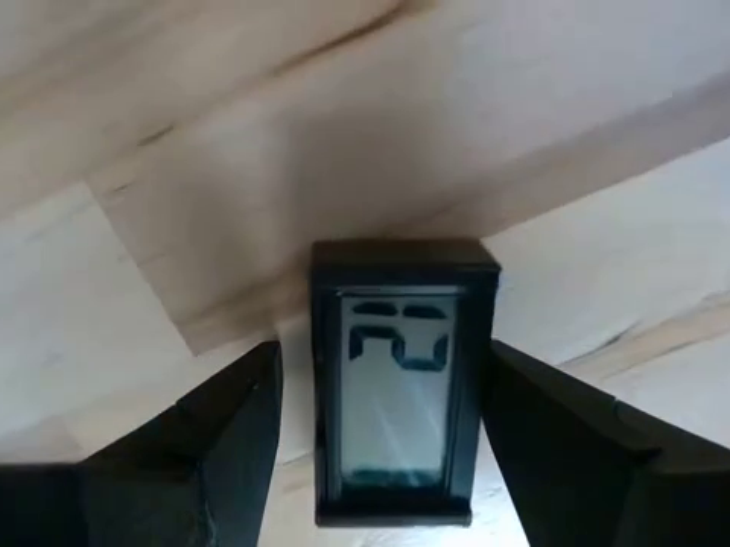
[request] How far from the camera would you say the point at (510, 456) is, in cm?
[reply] Around 9.1 centimetres
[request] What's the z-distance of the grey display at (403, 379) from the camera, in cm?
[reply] Around 10.0 centimetres
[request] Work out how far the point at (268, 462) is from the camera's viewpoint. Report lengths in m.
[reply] Around 0.090 metres
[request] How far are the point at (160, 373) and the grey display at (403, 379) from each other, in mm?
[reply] Around 55 millimetres
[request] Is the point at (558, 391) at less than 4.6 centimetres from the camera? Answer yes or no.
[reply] No
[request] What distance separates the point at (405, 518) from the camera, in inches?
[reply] Around 4.3 inches
